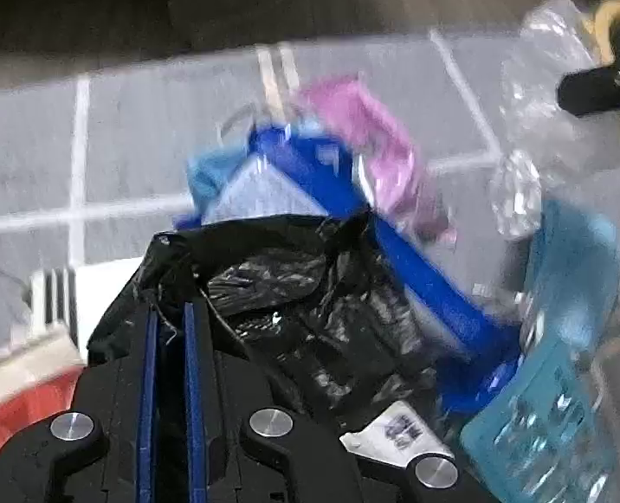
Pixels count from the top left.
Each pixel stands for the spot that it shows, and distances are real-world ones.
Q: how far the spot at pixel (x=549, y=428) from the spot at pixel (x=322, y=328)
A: I'd say 132 millimeters.
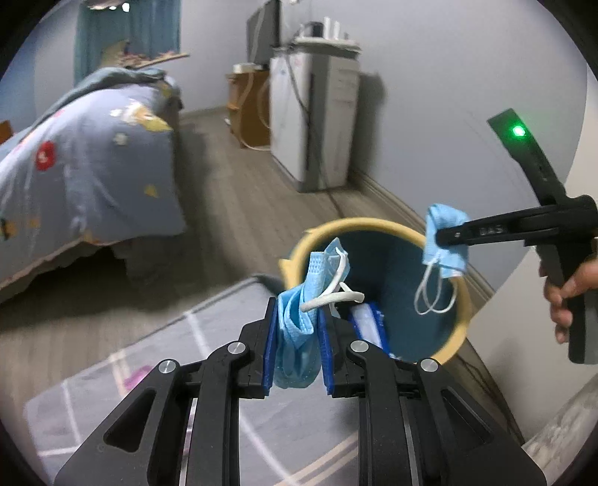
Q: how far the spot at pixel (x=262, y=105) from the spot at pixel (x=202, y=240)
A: I'd say 960 millimeters.
